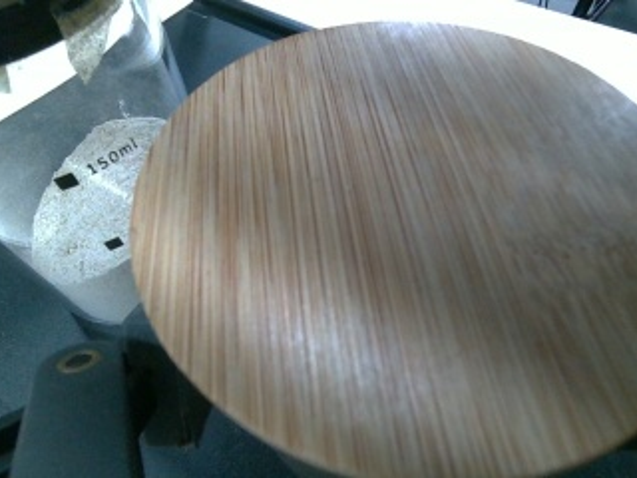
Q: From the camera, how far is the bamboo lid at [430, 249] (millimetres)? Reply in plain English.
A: Looking through the camera, the bamboo lid at [430, 249] is about 42 mm away.
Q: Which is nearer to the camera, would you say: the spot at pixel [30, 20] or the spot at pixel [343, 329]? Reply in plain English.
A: Checking the spot at pixel [30, 20] against the spot at pixel [343, 329], the one with less depth is the spot at pixel [343, 329].
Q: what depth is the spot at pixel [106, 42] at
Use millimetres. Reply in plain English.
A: The distance between the lens and the spot at pixel [106, 42] is 76 mm.
